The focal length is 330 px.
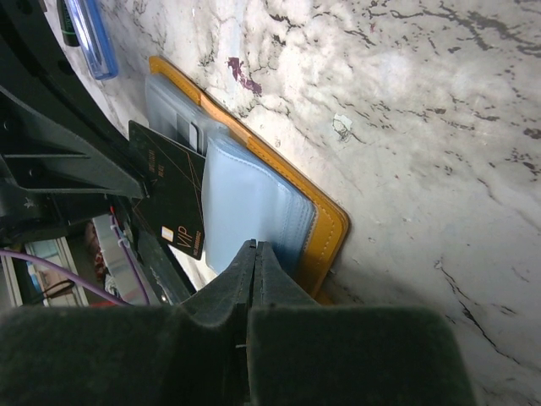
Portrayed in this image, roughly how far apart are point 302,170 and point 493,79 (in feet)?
0.224

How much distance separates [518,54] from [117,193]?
0.193 metres

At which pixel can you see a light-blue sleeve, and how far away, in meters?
[254,199], 0.145 meters

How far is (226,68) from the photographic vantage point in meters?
0.144

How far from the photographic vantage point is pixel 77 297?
7.024ft

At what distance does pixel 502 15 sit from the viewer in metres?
0.063

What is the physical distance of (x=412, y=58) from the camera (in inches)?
3.11

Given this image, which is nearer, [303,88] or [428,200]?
[428,200]

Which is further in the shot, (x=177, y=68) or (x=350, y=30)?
(x=177, y=68)

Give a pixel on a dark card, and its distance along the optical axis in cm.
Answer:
[173,199], 19.1 cm

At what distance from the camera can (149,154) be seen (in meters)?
0.179

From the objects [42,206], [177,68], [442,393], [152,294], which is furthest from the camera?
[152,294]

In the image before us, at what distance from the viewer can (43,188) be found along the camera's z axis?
0.196 m

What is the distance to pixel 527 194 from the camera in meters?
0.069

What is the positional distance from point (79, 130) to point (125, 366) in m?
0.181

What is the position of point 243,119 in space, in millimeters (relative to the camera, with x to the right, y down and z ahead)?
(-13, -38, 147)

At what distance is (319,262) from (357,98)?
0.062 m

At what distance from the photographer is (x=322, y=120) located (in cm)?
10.9

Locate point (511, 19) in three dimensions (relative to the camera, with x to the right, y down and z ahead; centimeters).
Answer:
(4.5, -3.5, 6.2)
